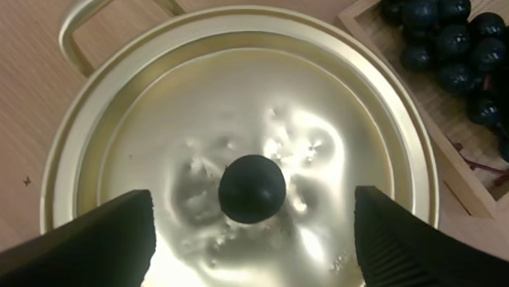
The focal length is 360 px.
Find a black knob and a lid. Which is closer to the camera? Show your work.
Black knob: at (252, 188), depth ≈ 12.9 cm
Lid: at (223, 84), depth ≈ 16.6 cm
Depths: 12.9 < 16.6
Answer: black knob
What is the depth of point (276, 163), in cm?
15.6
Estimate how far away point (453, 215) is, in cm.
24.0
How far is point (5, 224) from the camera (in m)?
0.211
